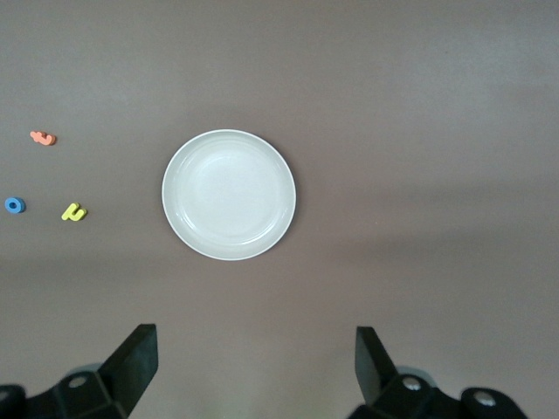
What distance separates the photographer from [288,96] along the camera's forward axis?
487 millimetres

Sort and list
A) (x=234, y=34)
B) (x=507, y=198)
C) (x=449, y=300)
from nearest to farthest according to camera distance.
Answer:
(x=234, y=34)
(x=507, y=198)
(x=449, y=300)

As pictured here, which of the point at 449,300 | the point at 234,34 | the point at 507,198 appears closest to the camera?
the point at 234,34

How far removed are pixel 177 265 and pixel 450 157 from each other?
459mm

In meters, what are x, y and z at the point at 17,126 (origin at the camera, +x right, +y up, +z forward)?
(-0.394, 0.126, 0.498)

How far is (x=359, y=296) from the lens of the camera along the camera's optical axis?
0.562 m

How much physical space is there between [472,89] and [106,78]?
20.82 inches

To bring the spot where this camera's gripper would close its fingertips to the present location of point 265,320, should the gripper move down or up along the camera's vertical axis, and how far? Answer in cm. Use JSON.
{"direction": "down", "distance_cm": 12.8}

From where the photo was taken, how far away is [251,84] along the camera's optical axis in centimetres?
48.3

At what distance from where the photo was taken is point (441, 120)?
0.494 m

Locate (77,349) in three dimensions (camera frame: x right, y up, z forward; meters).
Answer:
(-0.361, -0.245, 0.591)

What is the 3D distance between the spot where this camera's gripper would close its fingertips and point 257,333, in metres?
0.445

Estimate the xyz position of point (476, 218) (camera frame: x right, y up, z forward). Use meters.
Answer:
(0.307, -0.012, 0.529)

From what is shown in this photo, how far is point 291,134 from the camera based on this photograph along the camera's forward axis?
500mm

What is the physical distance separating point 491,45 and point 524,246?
31.3cm

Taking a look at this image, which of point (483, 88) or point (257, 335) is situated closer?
point (483, 88)

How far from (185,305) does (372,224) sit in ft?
1.104

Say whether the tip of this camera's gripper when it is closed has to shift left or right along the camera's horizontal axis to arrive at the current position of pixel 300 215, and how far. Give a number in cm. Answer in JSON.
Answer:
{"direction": "right", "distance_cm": 4.1}

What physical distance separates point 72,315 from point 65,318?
15 millimetres

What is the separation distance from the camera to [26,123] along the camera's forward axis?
49.7 centimetres

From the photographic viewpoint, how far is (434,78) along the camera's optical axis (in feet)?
1.575

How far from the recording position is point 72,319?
0.576m

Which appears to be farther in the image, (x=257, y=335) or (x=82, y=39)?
(x=257, y=335)

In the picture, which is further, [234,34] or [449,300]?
[449,300]

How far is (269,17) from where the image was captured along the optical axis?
1.515 ft

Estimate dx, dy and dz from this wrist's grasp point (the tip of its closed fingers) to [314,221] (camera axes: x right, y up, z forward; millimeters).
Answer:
(63, 43, 368)

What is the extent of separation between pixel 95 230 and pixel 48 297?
15.4 centimetres
